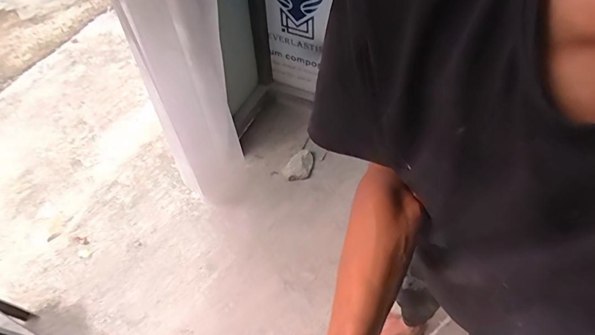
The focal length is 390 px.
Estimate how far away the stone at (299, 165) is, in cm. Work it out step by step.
Edge pixels: (282, 169), (312, 169)
Physical size ≈ 14.0 cm
Size in pixels = 312 - 282 = 30 px
Depth = focal length × physical size / size in pixels = 390 × 14.0 / 30 = 182.0 cm
